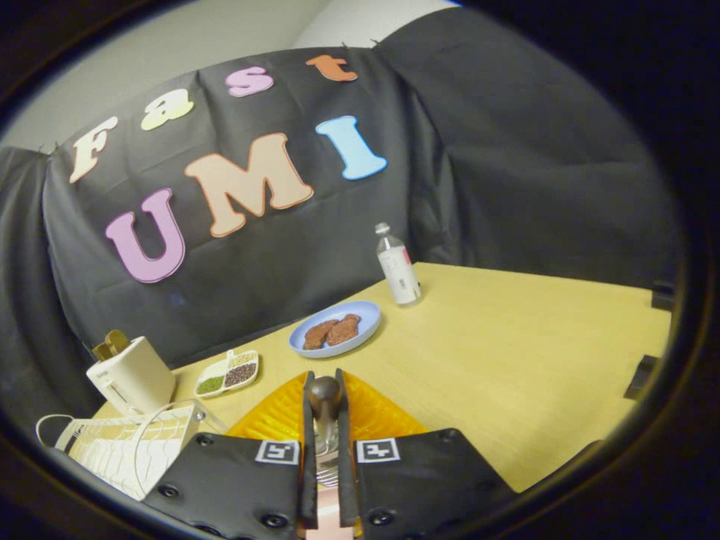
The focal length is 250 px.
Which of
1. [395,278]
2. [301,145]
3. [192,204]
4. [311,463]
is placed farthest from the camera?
[301,145]

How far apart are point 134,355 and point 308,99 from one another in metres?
1.140

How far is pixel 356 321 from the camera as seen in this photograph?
0.521 m

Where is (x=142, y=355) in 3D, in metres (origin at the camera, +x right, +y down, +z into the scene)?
(-0.476, 0.218, 0.350)

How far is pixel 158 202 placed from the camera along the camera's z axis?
0.610 m

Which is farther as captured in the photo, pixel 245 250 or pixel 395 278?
pixel 245 250

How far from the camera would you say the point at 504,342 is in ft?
0.925

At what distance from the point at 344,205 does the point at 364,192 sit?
0.096m

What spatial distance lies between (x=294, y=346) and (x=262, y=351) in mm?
135

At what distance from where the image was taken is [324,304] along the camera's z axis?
2.780 feet

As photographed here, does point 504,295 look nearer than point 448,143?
Yes

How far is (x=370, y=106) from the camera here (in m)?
0.834

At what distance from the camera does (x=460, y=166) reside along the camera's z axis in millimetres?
884

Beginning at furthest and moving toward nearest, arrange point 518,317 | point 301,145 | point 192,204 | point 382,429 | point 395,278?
point 301,145 → point 192,204 → point 395,278 → point 518,317 → point 382,429

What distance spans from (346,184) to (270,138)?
353mm

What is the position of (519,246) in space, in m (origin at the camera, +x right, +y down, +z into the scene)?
(0.618, -0.109, 0.799)

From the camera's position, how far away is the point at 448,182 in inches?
36.28

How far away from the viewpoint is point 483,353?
283 mm

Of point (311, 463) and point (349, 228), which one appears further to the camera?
point (349, 228)

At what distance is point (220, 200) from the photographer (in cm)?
69.9

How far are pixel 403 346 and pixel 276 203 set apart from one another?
0.658 meters

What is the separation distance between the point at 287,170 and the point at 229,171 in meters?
0.205

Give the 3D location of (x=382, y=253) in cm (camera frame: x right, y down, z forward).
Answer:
(4.9, -4.1, 51.6)
